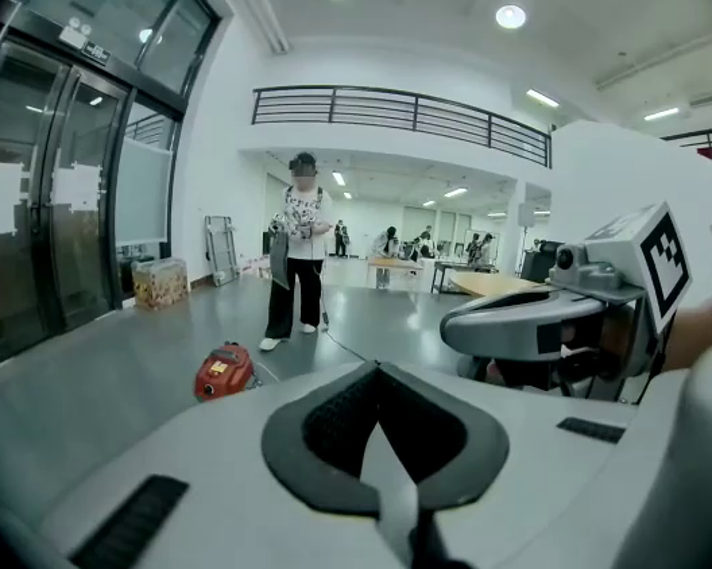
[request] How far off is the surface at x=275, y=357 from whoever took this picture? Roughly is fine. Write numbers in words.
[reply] one hundred fifty-eight centimetres
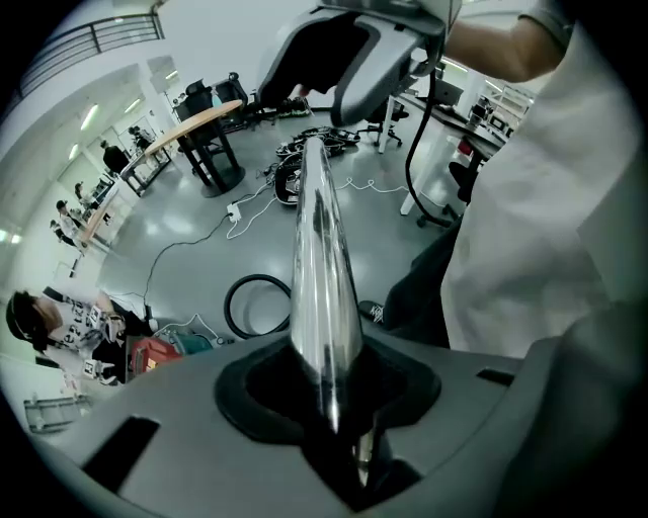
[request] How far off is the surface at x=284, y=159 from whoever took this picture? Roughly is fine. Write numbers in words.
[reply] one hundred fifty-three centimetres
